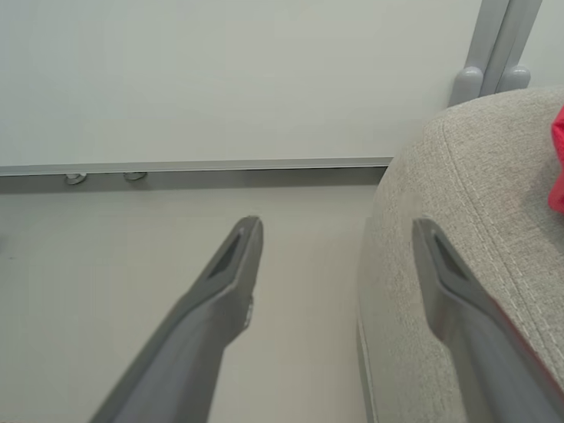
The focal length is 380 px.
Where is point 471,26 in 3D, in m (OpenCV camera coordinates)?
(0.247, -0.242, 0.457)

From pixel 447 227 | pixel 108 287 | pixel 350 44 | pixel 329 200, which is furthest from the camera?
pixel 329 200

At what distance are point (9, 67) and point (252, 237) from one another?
0.595 m

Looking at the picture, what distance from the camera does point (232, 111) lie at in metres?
0.567

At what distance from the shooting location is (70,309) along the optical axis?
55.1 cm

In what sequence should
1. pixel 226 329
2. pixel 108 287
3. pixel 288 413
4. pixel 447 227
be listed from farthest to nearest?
pixel 108 287 > pixel 288 413 > pixel 447 227 > pixel 226 329

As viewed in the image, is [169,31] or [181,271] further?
[181,271]

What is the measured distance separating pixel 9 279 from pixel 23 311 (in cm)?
7.3

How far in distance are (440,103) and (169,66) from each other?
0.391 m

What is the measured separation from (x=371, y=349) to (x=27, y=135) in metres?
0.600

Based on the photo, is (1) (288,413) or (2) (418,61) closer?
(1) (288,413)

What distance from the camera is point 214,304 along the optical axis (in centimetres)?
8.3

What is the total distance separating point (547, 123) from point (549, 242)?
0.303 feet

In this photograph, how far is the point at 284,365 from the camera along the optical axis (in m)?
0.471

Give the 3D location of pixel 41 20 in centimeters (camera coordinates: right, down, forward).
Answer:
(-29.9, -23.8, 48.2)

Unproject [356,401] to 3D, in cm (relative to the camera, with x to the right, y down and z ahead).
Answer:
(8.7, 22.1, 43.4)

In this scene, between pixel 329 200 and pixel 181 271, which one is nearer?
pixel 181 271

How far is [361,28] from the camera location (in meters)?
0.468

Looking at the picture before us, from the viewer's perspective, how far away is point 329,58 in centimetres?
49.9

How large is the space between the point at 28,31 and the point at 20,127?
6.51 inches

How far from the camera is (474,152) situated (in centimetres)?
22.0

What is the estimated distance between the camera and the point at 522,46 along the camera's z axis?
1.536 ft

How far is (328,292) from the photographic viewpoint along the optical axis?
535 mm
